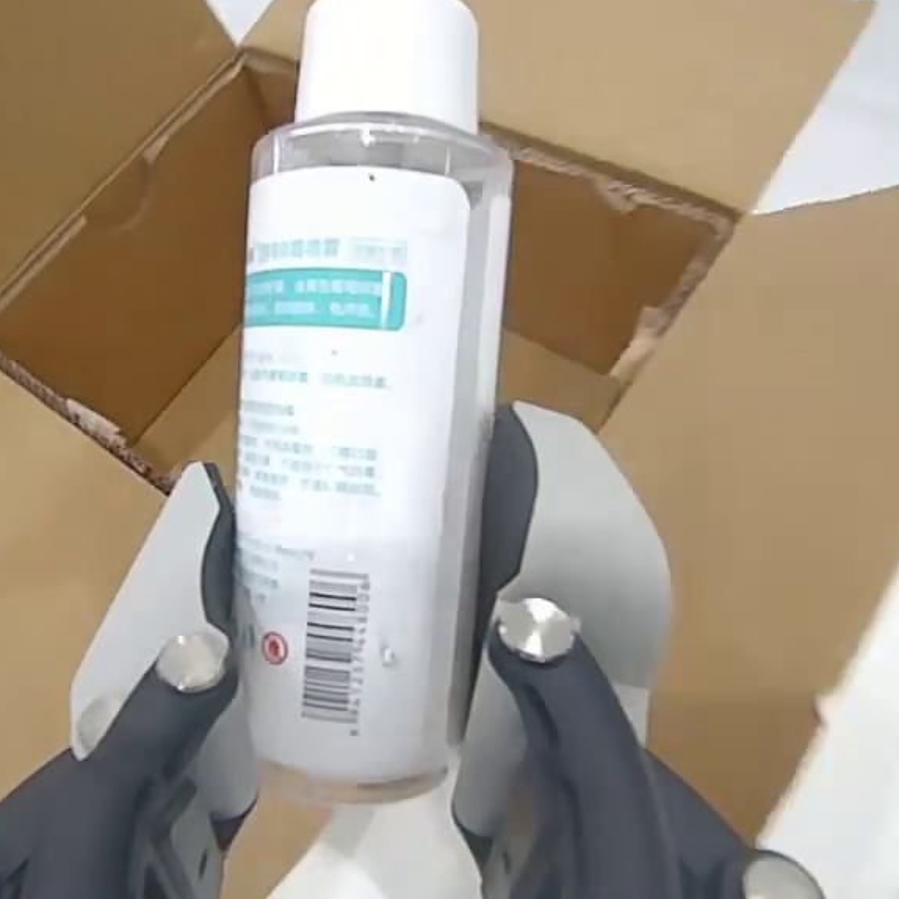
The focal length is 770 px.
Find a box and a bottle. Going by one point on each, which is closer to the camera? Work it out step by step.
Box: pixel (41, 127), depth ≈ 39.0 cm
Bottle: pixel (376, 202), depth ≈ 9.5 cm
Compare the depths: 9.5 < 39.0
Closer: bottle
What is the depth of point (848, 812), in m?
0.351
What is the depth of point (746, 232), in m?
0.308
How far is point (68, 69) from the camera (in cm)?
39.0
